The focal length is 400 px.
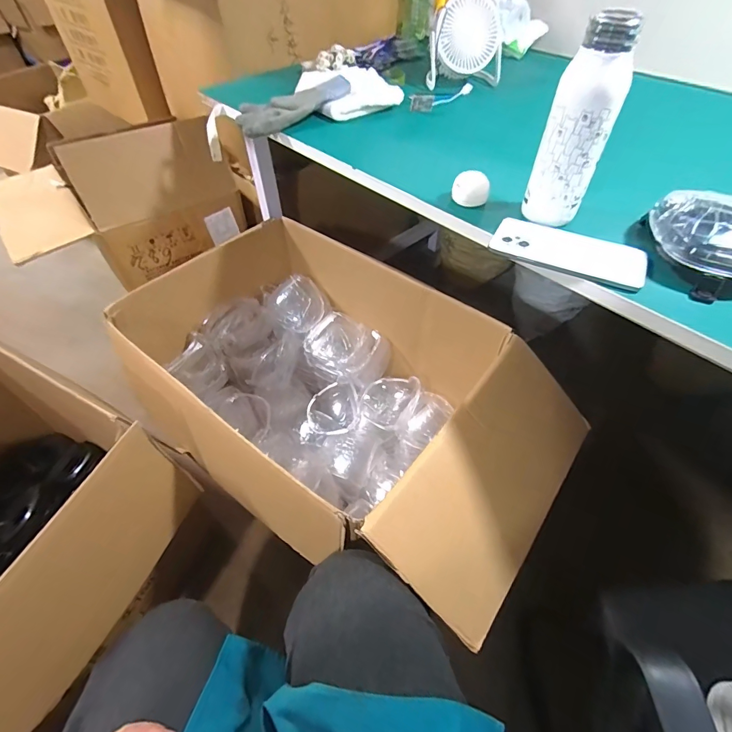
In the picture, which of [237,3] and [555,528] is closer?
[237,3]

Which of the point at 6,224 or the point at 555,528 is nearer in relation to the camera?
the point at 6,224

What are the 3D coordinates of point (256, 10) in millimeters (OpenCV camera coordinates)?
(-228, -741, 827)

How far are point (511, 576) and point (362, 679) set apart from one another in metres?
0.250

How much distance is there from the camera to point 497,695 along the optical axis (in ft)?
2.431

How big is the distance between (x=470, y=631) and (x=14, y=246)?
1.314 metres

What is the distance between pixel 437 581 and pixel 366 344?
549 mm

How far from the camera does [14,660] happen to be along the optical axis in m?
0.482

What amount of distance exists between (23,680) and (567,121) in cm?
91.1

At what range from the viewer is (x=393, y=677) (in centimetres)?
40.9

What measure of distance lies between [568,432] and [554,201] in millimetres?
380

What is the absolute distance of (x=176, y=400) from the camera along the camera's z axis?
0.644m

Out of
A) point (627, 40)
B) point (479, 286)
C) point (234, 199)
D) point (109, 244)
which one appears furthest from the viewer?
point (479, 286)

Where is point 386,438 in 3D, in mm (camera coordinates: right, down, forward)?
(51, 175, 965)

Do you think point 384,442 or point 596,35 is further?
point 384,442

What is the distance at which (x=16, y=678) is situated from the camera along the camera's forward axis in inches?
19.27

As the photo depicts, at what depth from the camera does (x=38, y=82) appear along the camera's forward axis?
1.906 meters

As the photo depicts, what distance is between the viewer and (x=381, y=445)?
945 millimetres

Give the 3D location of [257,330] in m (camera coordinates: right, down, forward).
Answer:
(-0.264, -0.087, 0.963)

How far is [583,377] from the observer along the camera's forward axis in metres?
1.308

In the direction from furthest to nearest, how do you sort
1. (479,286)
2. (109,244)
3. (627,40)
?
(479,286)
(109,244)
(627,40)

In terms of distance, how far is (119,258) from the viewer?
95.9 centimetres

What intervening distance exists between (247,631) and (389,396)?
1.940 ft
